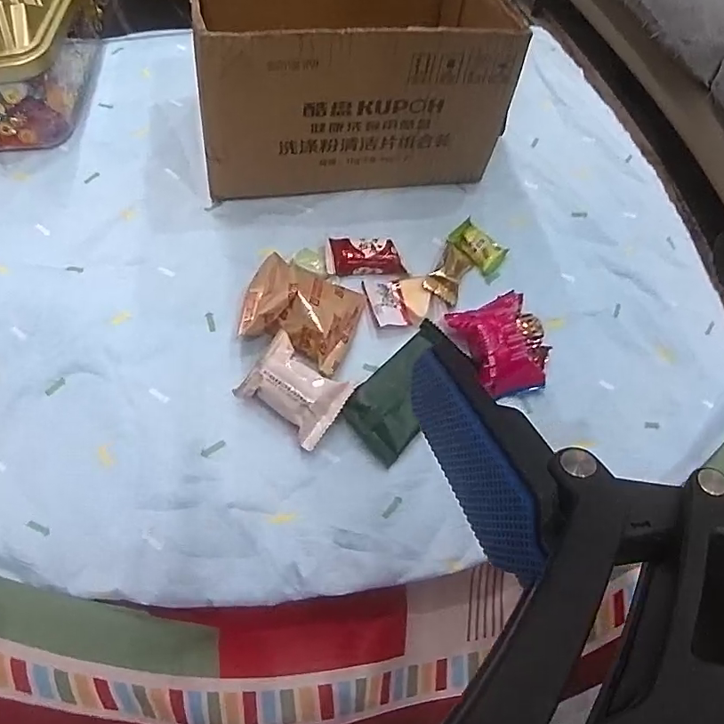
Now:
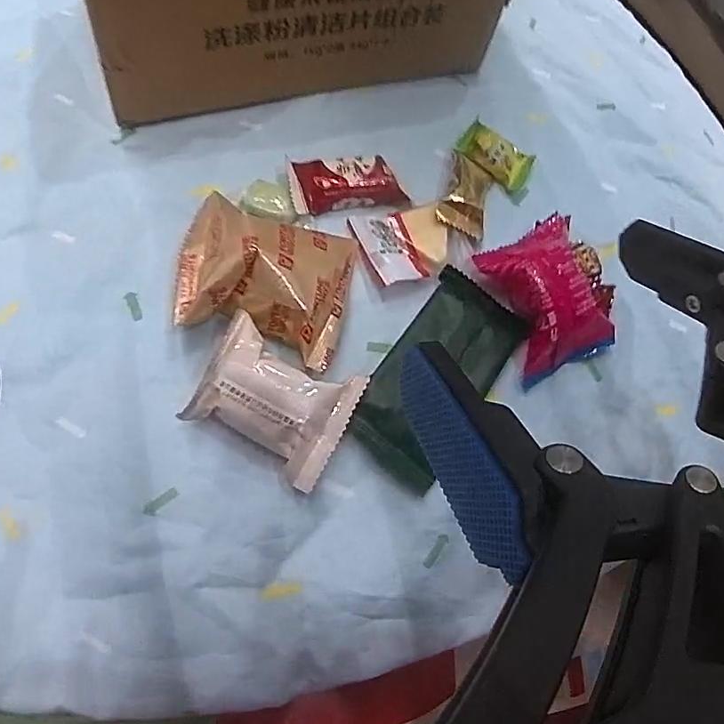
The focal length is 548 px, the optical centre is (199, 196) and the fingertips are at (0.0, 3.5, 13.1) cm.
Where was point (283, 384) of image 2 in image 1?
[303, 377]
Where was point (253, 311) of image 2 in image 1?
[290, 332]
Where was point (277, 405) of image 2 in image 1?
[297, 389]
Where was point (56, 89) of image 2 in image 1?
[166, 164]
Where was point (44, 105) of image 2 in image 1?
[157, 175]
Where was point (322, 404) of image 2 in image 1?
[327, 394]
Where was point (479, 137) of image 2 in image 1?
[467, 232]
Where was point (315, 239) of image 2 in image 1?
[336, 291]
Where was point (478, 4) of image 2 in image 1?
[477, 135]
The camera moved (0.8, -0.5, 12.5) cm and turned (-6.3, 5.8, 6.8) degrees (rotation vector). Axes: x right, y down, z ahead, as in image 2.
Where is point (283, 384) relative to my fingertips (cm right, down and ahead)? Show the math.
Match in image 1: (303, 377)
Lens distortion: small
Corrected for the turn = (303, 377) rotated by (6.3, -5.8, -6.8) degrees = (261, 301)
Parallax in y = 301 - 384 = -83 px
Pixels from centre = 301 - 196 = 105 px
Depth = (focal length · move down - pixels from centre · move ahead) / parallax = (548 · (-0.5) - 105 · 12.5) / (-83) = (-274 - 1312.5) / (-83) = -1586.5 / (-83) = 19.1 cm
Right of the camera ≈ 3.1 cm
Down from the camera ≈ 6.8 cm
Offset = (right, down, depth) - fingertips = (3.1, 6.8, 19.1) - (0.0, 3.5, 13.1) = (3.1, 3.3, 6.0) cm
Is that point where the fingertips would close? no
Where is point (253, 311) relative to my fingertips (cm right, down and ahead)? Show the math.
Match in image 1: (290, 332)
Lens distortion: small
Corrected for the turn = (290, 332) rotated by (6.3, -5.8, -6.8) degrees = (244, 260)
Parallax in y = 260 - 311 = -51 px
Pixels from centre = 260 - 196 = 64 px
Depth = (focal length · move down - pixels from centre · move ahead) / parallax = (548 · (-0.5) - 64 · 12.5) / (-51) = (-274 - 800) / (-51) = -1074 / (-51) = 21.1 cm
Right of the camera = (x - centre x) · depth / focal length = (253 - 199) · 21.1 / 548 = 2.1 cm
Down from the camera = (y - centre y) · depth / focal length = (311 - 196) · 21.1 / 548 = 4.4 cm
Offset = (right, down, depth) - fingertips = (2.1, 4.4, 21.1) - (0.0, 3.5, 13.1) = (2.1, 0.9, 8.0) cm
Is that point where the fingertips would close? no
